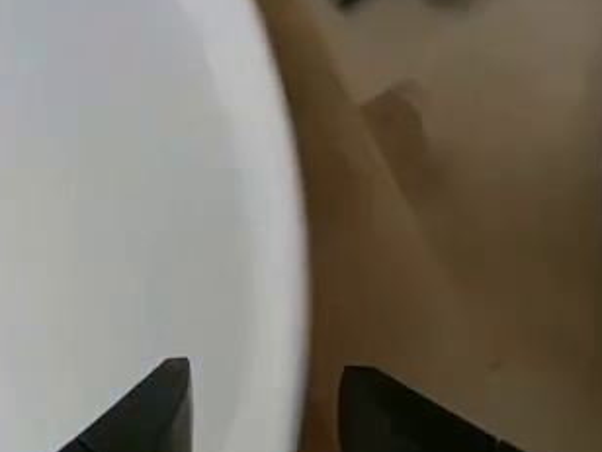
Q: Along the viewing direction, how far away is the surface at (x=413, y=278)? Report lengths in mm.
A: 129 mm.
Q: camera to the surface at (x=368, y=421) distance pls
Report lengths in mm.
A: 89 mm.
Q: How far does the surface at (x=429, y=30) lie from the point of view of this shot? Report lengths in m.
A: 0.126 m.
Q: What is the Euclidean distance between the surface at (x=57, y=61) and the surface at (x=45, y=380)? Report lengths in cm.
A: 7.9 cm.
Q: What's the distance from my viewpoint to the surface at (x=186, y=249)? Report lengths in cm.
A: 13.7 cm.
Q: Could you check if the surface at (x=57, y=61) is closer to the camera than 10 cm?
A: No.
